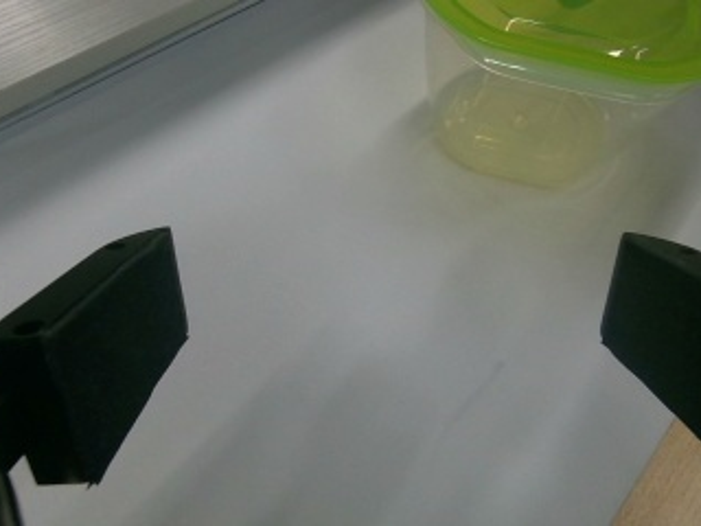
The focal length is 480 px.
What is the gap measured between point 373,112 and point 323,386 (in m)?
0.12

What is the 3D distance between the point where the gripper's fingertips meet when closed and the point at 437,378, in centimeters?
4.5

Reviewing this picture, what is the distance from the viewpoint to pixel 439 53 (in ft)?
0.72

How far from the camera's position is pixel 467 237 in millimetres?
166

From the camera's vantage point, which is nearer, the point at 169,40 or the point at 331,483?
the point at 331,483

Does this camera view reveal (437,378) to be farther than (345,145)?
No

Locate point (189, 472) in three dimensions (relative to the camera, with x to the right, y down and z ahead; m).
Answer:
(-0.042, 0.055, 0.125)

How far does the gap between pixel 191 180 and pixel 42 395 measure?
120mm

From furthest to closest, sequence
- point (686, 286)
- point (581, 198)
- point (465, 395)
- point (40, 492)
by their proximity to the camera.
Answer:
1. point (581, 198)
2. point (465, 395)
3. point (40, 492)
4. point (686, 286)

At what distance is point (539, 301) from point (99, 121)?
0.588 ft

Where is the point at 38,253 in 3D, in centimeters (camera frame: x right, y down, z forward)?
(-10.3, -0.3, 15.8)

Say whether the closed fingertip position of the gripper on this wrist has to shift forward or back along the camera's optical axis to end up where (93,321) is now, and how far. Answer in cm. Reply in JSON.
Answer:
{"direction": "back", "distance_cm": 3.8}

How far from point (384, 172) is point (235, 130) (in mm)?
62

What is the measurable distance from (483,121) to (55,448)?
0.599ft

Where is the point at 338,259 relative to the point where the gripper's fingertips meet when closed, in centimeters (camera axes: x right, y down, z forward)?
(-1.6, -0.3, 4.9)

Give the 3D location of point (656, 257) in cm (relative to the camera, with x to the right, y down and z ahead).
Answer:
(5.2, -0.1, 8.0)

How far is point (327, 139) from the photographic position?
189mm

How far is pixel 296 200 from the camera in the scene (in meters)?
0.17

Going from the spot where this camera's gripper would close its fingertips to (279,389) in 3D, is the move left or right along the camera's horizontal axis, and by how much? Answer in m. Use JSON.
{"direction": "left", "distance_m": 0.033}

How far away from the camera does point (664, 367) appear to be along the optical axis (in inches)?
3.09

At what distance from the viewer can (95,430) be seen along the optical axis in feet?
0.24

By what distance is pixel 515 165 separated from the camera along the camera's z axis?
185 millimetres

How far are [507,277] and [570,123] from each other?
0.09 meters

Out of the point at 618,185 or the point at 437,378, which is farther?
the point at 618,185

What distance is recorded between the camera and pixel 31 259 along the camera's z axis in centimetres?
15.7

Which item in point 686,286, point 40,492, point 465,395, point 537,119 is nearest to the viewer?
point 686,286

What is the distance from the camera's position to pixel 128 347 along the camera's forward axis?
0.273 ft
